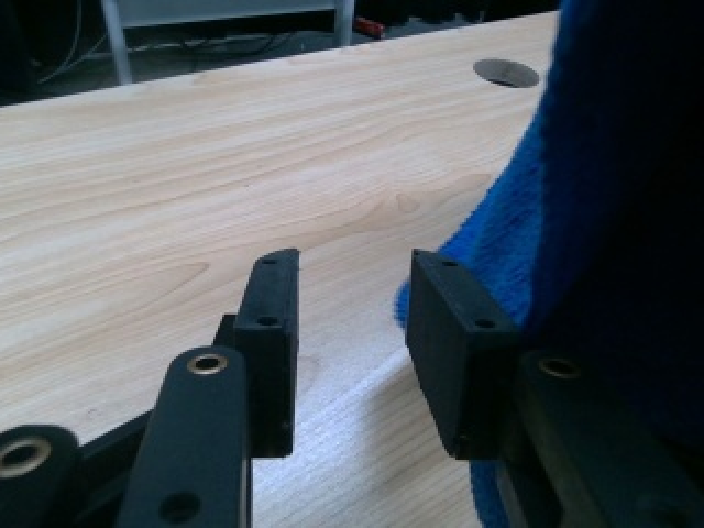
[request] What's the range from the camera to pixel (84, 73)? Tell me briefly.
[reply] The camera is separated from pixel (84, 73) by 156.6 cm.
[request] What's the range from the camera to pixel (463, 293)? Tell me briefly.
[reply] The camera is separated from pixel (463, 293) by 8.8 cm.
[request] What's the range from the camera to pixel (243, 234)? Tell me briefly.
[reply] The camera is separated from pixel (243, 234) by 21.8 cm.
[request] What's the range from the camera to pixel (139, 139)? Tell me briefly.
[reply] The camera is separated from pixel (139, 139) by 25.9 cm.
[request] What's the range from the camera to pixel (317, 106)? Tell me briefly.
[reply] The camera is separated from pixel (317, 106) by 30.7 cm.
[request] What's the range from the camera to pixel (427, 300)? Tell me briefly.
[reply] The camera is separated from pixel (427, 300) by 9.5 cm.
